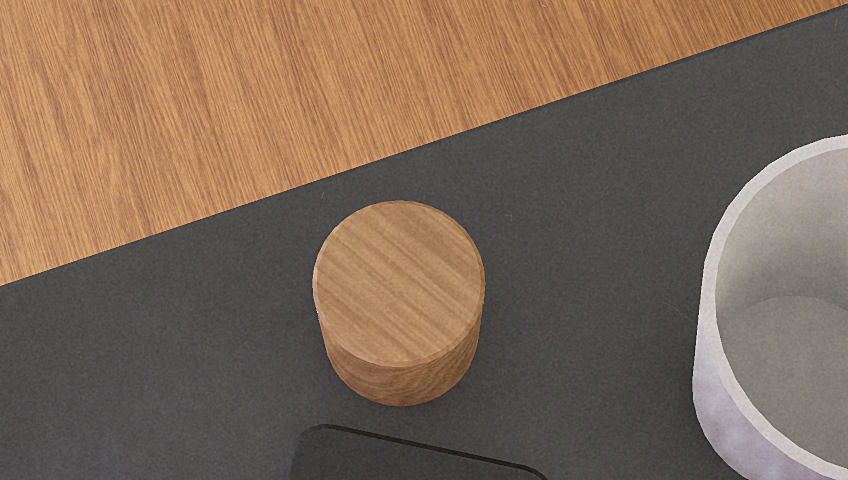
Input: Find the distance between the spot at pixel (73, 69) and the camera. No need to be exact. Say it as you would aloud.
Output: One hundred forty centimetres
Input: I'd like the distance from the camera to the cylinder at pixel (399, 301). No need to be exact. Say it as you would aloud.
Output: Forty centimetres
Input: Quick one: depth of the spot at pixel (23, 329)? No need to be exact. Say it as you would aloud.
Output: Forty-five centimetres
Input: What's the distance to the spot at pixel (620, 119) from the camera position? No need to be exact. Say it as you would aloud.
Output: Forty-seven centimetres
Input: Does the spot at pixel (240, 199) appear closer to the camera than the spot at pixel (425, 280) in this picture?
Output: No
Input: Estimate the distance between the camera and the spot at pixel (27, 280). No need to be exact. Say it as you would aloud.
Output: Forty-six centimetres
